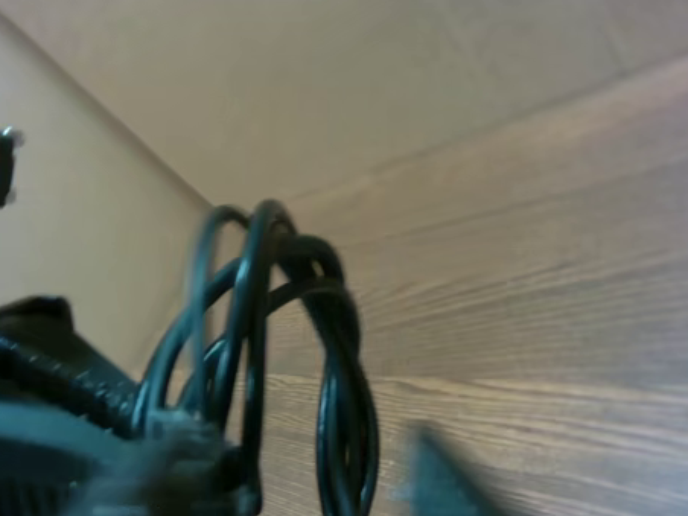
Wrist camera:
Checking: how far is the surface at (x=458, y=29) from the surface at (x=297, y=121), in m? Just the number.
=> 0.298
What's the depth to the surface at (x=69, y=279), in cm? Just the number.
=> 91.2
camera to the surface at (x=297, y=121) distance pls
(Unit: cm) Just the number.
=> 79.8
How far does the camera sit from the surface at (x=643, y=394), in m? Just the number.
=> 0.350
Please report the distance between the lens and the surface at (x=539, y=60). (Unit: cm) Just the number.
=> 58.9
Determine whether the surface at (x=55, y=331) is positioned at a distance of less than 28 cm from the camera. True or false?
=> True
